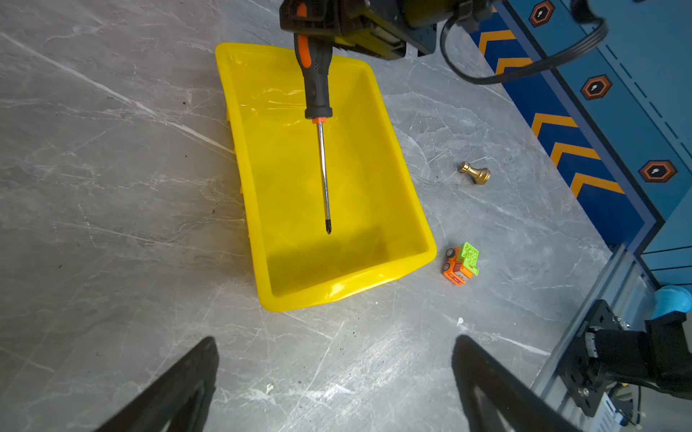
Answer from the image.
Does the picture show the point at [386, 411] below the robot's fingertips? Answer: yes
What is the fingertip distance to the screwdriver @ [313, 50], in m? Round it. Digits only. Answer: 0.20
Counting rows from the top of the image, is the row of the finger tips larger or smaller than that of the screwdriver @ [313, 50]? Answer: larger
